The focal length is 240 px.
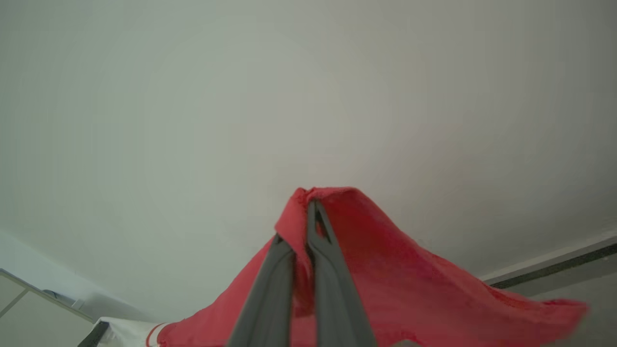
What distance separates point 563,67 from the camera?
0.254 meters

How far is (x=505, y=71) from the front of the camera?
0.274 meters

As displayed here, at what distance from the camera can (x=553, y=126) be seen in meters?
0.292

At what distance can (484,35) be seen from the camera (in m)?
0.261

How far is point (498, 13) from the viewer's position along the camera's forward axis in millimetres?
246

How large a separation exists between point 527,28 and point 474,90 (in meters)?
0.077

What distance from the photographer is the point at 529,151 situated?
31.9 centimetres

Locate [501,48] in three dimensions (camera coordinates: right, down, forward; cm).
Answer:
(22.3, -16.7, 26.3)

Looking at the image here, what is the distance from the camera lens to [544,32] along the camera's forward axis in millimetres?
242

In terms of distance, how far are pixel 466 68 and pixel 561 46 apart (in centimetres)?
9.6

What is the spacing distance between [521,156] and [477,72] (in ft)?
0.465

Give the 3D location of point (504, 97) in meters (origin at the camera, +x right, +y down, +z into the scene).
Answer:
(0.249, -0.121, 0.290)

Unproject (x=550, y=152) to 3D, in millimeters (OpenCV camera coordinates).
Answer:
(332, -56, 311)

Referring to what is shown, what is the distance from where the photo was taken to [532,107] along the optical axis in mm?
287

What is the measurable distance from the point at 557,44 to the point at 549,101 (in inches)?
2.60

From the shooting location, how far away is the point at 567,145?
11.78 inches

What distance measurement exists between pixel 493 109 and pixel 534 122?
0.054 metres
